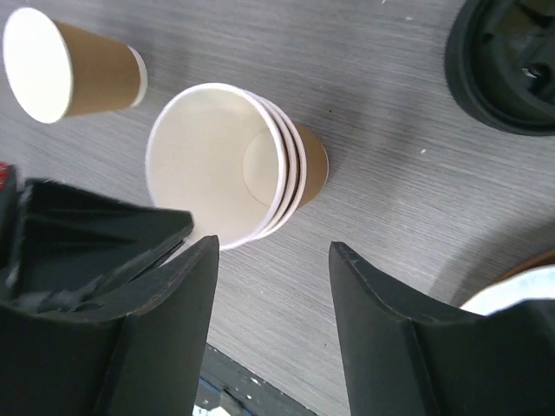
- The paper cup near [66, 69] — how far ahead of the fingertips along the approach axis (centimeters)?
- The paper cup near [66, 69]: 17.0cm.
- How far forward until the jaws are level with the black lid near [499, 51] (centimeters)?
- Approx. 6.9cm.
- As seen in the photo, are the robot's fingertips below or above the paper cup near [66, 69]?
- The robot's fingertips appear below the paper cup near [66, 69] in the photo.
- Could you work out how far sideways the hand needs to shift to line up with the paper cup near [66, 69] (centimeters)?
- From here, 16.5cm to the left.
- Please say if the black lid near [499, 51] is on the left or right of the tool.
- Right, no doubt.
